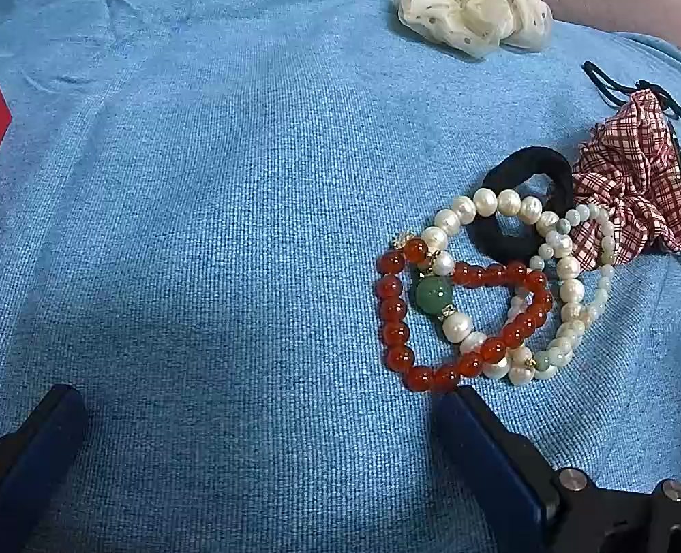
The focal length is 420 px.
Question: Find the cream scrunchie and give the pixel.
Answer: (472, 6)

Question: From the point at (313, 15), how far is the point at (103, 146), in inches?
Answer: 6.9 inches.

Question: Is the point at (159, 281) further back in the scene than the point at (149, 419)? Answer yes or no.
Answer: Yes.

